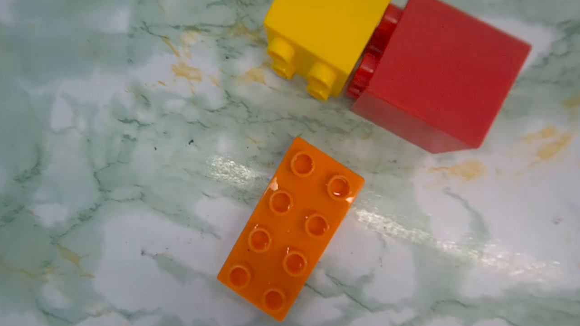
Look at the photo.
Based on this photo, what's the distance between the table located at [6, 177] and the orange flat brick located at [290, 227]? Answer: 0.136 m.
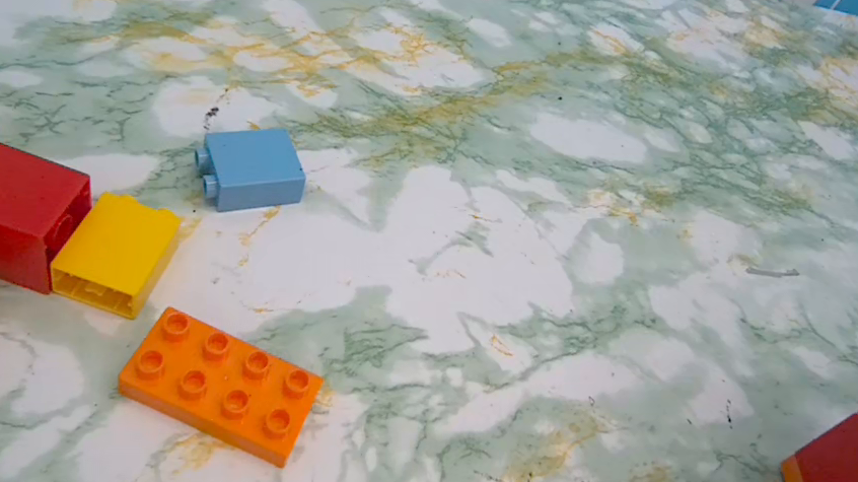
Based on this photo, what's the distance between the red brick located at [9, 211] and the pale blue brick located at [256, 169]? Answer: 0.100 m.
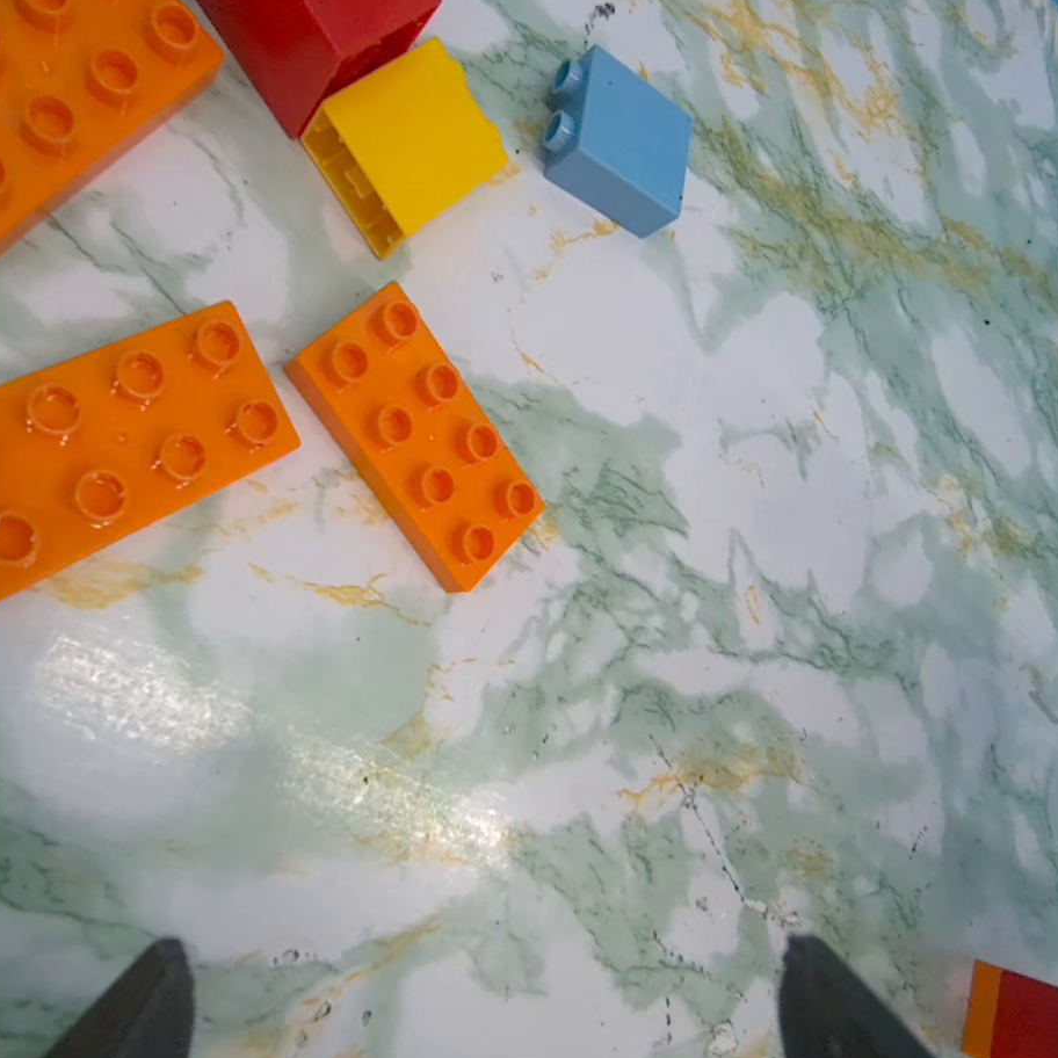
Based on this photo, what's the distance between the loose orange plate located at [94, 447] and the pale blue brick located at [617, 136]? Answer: 0.158 m.
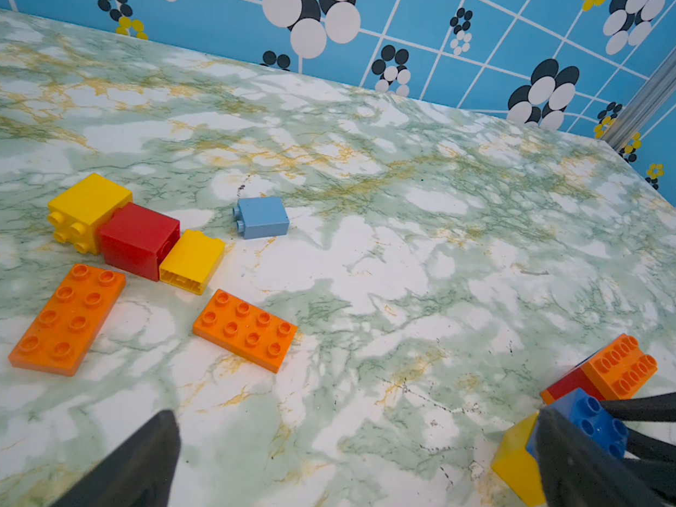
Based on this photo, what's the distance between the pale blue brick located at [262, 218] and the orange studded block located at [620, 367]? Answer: 0.303 m.
